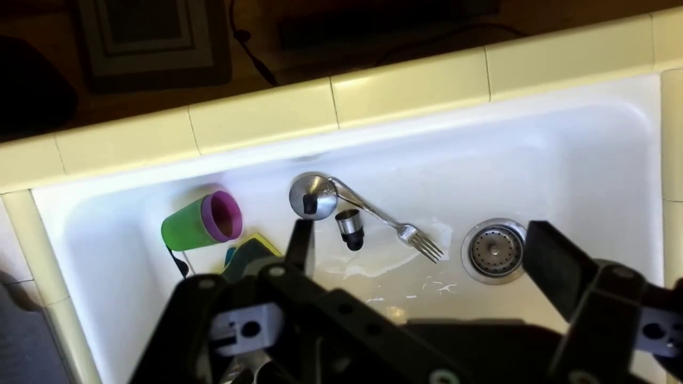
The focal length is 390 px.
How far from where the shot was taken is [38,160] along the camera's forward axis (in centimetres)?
43.2

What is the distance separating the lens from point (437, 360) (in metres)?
0.073

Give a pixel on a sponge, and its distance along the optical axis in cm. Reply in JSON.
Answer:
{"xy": [251, 258], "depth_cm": 62.2}

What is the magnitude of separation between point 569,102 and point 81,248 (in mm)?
598

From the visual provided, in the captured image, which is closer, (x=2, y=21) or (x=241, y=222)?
(x=241, y=222)

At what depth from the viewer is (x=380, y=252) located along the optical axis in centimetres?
63.3

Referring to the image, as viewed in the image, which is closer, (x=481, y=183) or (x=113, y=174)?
(x=113, y=174)

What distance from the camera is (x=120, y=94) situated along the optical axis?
4.294 ft

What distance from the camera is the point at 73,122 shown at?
4.396 feet

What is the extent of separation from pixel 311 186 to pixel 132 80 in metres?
1.019

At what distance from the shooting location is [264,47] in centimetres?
123.1

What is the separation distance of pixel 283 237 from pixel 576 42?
46.4cm

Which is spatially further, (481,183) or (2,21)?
(2,21)

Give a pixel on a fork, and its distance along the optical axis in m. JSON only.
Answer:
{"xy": [418, 243], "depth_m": 0.614}

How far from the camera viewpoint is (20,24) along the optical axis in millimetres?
1270

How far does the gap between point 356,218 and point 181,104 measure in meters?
0.964

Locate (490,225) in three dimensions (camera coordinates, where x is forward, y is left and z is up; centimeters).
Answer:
(61.4, -22.9, -5.0)

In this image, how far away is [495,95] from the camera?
1.254 ft

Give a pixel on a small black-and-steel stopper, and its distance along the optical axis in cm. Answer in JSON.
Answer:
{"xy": [349, 230], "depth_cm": 59.2}

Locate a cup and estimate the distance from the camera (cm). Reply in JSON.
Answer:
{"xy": [187, 229], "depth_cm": 56.5}

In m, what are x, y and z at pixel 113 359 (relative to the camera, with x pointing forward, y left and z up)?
(0.532, 0.313, -0.226)

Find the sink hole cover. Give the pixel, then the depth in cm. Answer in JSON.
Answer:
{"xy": [495, 250], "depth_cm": 62.6}

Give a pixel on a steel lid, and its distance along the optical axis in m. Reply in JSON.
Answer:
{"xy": [313, 196], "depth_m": 0.597}
